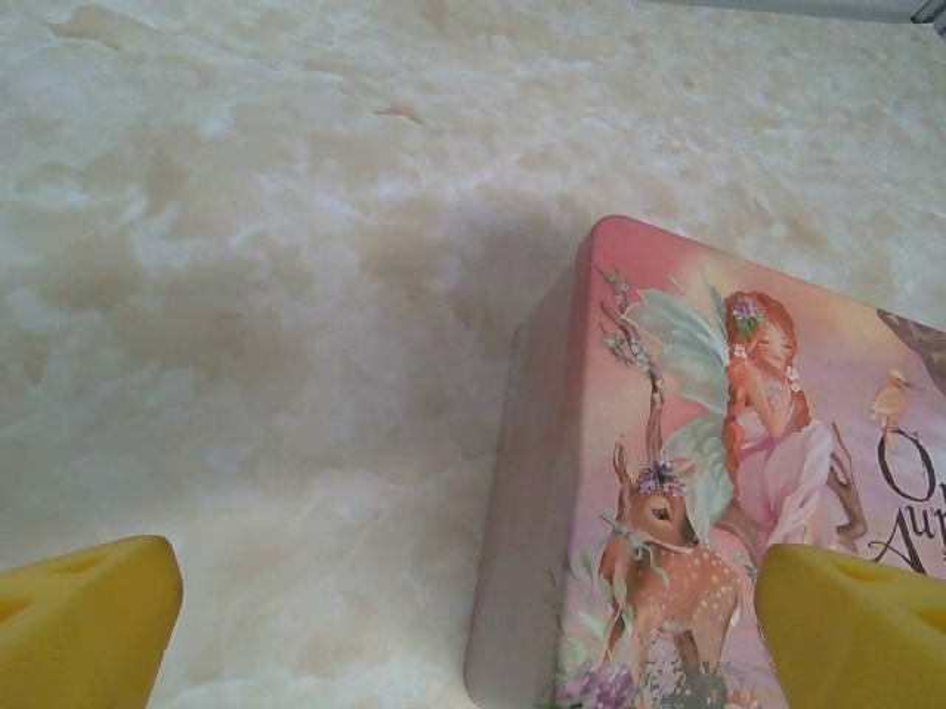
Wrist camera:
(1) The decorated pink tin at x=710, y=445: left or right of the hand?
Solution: right
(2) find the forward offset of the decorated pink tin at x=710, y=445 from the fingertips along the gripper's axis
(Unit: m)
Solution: 0.090 m
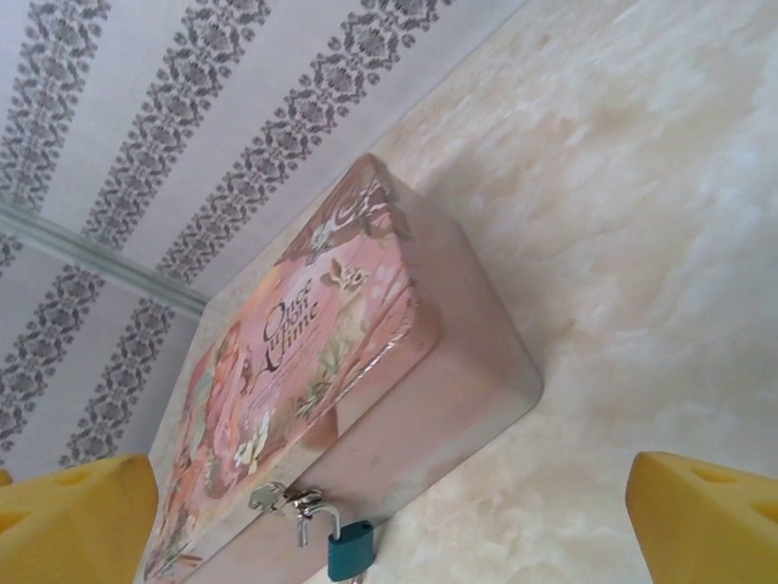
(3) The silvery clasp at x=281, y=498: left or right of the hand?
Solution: left
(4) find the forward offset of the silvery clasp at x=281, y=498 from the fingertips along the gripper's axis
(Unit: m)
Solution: 0.092 m
